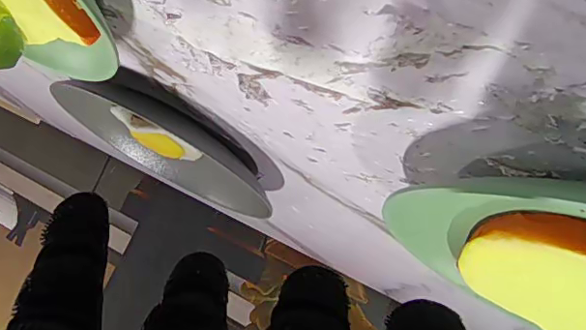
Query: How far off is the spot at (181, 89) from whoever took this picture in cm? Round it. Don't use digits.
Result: Twenty-eight centimetres.
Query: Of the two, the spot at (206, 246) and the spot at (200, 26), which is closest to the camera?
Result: The spot at (200, 26).
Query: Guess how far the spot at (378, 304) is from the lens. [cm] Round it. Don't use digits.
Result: Fifty-nine centimetres.
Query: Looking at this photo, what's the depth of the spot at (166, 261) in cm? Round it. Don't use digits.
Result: Sixty-two centimetres.
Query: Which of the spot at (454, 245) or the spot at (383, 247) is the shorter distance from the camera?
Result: The spot at (454, 245).
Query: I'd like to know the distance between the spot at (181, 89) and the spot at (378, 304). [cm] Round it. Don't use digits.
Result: Thirty-eight centimetres.
